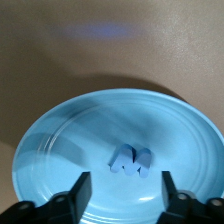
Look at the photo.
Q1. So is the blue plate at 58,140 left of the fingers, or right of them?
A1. Left.

